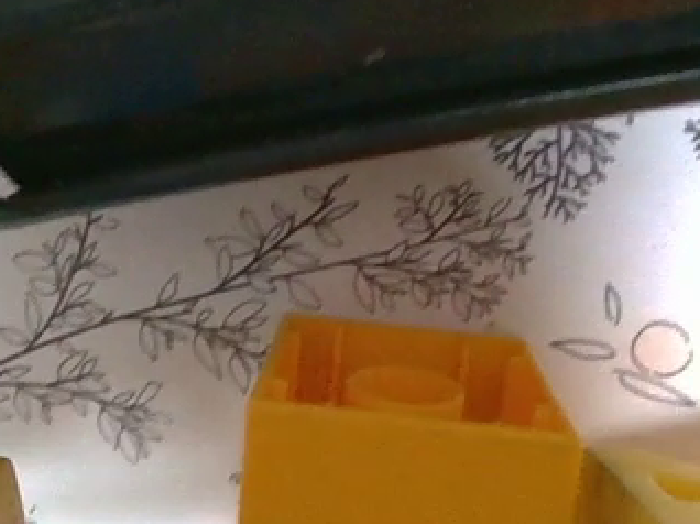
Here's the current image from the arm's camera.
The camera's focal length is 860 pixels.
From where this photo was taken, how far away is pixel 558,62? 7.4 cm
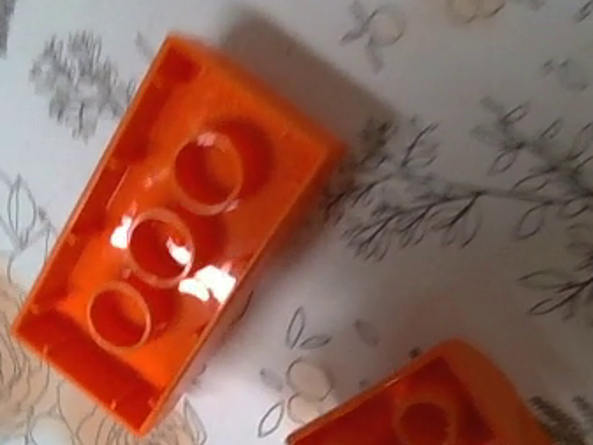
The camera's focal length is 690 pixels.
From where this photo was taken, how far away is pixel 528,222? 10.9 cm
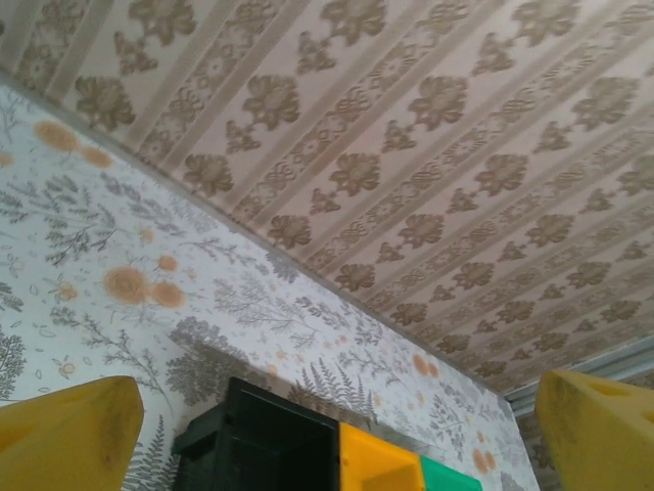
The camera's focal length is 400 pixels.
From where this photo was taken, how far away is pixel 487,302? 70.9 cm
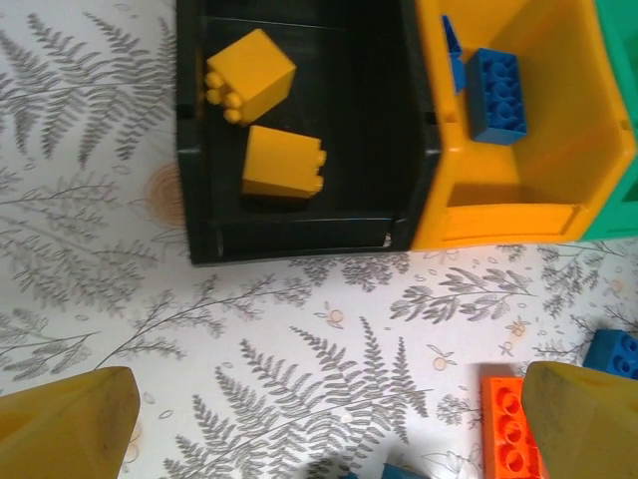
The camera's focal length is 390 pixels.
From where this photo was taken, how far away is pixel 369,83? 24.2 cm
